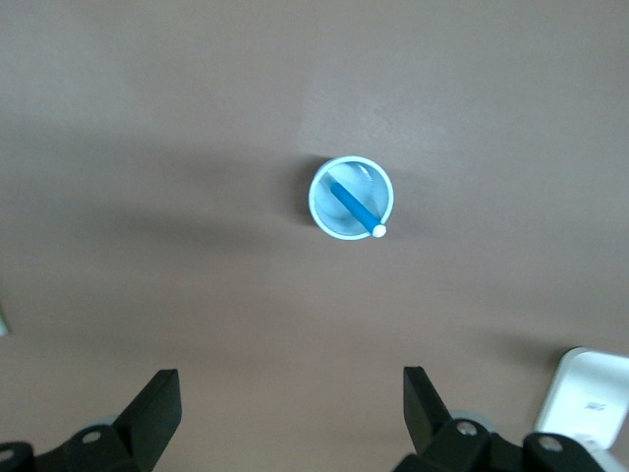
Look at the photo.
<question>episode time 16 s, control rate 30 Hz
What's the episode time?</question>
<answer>16 s</answer>
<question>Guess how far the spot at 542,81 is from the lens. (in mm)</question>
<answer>476 mm</answer>
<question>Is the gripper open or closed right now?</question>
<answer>Open</answer>
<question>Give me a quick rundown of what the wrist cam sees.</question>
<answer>A light blue cup with a blue marker-like stick in it sits on a plain greyish-beige surface. Two black gripper fingers show at the bottom edge, and a white rounded object is partly in view at the lower right. A sliver of something pale is just visible at the left edge.</answer>
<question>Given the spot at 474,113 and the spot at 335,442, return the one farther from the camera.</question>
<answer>the spot at 335,442</answer>
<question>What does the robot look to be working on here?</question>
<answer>Possibly putting a marker in a cup, or taking it out</answer>
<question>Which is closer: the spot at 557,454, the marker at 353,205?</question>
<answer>the spot at 557,454</answer>
